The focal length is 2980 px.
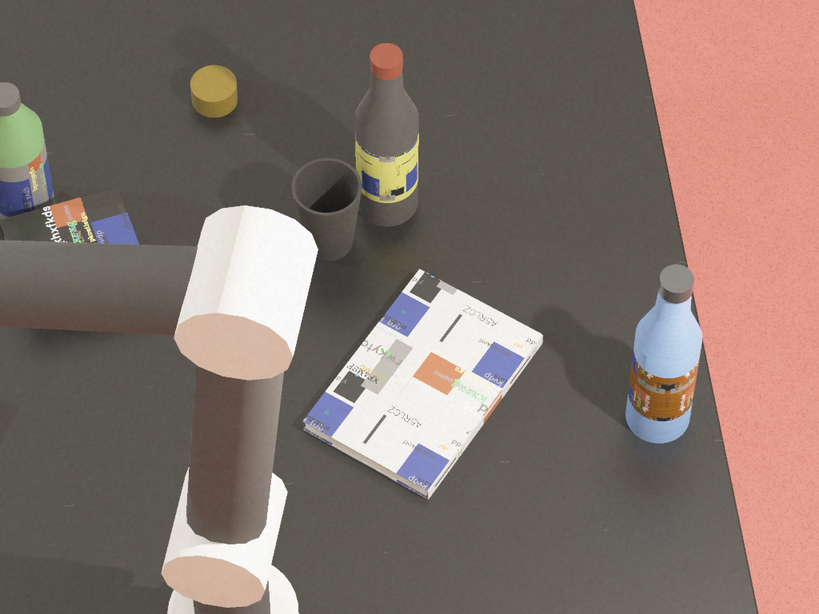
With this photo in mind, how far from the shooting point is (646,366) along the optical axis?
2.667m

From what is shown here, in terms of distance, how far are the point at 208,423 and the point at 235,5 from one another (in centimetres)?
84.5

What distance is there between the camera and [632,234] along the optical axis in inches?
113.96

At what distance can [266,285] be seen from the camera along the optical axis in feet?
7.058

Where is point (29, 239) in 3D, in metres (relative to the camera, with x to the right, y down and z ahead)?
(-0.359, -0.064, 2.813)

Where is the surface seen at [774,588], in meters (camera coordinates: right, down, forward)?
(0.416, 0.321, 3.397)

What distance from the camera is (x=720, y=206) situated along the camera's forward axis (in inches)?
145.19

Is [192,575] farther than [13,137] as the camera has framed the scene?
No

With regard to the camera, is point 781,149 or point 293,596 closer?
point 293,596

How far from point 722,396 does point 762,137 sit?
0.388 meters

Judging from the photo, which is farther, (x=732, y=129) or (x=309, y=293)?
(x=732, y=129)

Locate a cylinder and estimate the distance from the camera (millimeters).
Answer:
(213, 91), 2956 millimeters

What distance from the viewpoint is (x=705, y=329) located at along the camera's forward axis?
141.28 inches

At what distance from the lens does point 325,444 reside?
2765mm

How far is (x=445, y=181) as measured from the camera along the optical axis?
9.610 feet

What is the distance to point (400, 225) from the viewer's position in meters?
2.900

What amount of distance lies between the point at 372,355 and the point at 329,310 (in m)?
0.075

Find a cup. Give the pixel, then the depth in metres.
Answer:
(328,205), 2.878 metres

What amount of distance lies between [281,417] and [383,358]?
0.111 m
